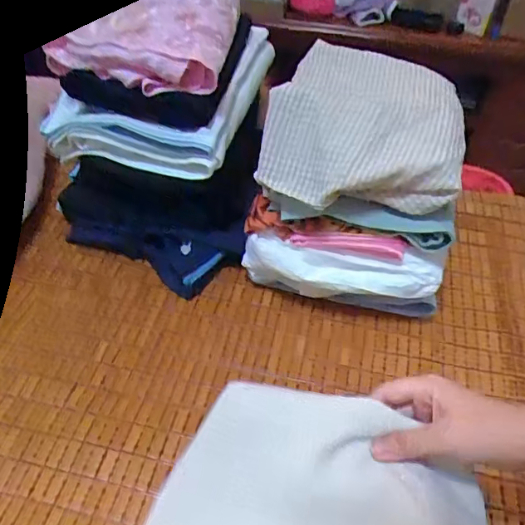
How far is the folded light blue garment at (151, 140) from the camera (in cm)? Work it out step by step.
Edges: (41, 133), (274, 54)
True size ≈ 33.2 cm
Size in the image = √((274 − 41)² + (133 − 54)²) = 246 px
Focal length ≈ 500 px
Distance from the camera = focal length × true size ÷ size in the image = 500 × 33.2 ÷ 246 = 67.5 cm
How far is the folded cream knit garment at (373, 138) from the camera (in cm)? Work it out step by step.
Edges: (263, 129), (464, 129)
True size ≈ 24.2 cm
Size in the image = 464 − 263 = 201 px
Distance from the camera = focal length × true size ÷ size in the image = 500 × 24.2 ÷ 201 = 60.2 cm
